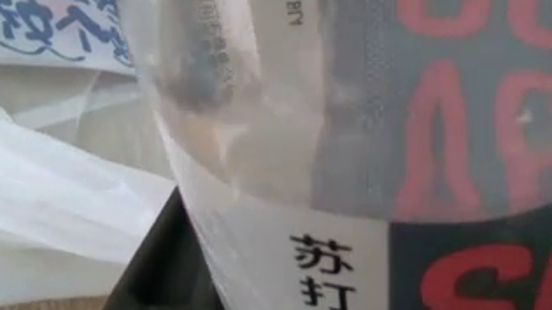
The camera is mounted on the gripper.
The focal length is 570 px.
Figure out whether the spot at pixel x=18, y=274 or the spot at pixel x=92, y=69 is nearer the camera. Answer in a sentence. That's the spot at pixel x=18, y=274.
Figure out whether the spot at pixel x=30, y=186 or the spot at pixel x=121, y=140 is nearer the camera. Answer in a sentence. That's the spot at pixel x=30, y=186.
What's the depth of the spot at pixel x=106, y=14 in this frame? A rough figure will do. Answer in a sentence. It's 28 centimeters away.
How far is the spot at pixel x=30, y=186 located from the spot at pixel x=92, y=69? A rough figure will do. Tell me briefly. 14 centimeters or so.
Between the spot at pixel x=106, y=14 and the spot at pixel x=121, y=140, how far is it? A rough figure will do. Answer in a sentence. I get 7 centimeters.
